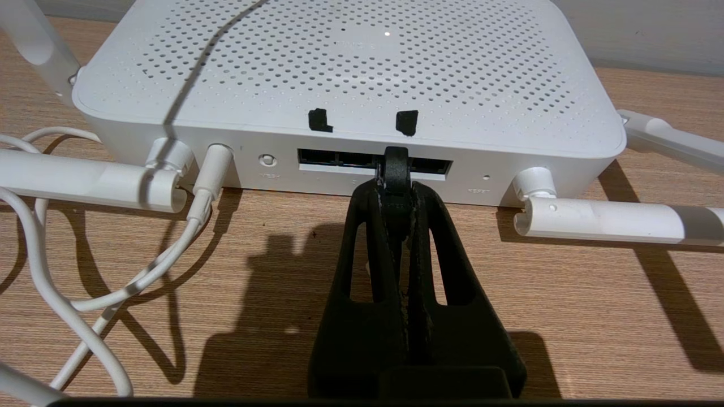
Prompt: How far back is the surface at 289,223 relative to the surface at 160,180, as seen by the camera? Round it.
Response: 4 cm.

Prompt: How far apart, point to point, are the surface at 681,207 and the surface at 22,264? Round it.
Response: 26 cm.

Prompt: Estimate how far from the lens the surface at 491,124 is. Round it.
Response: 14 cm.

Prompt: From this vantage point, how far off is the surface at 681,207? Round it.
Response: 14 cm.

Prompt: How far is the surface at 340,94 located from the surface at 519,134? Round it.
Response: 7 cm.

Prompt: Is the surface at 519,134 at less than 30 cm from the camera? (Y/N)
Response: Y.

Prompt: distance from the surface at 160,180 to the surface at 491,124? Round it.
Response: 13 cm.

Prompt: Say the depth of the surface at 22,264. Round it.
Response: 15 cm.

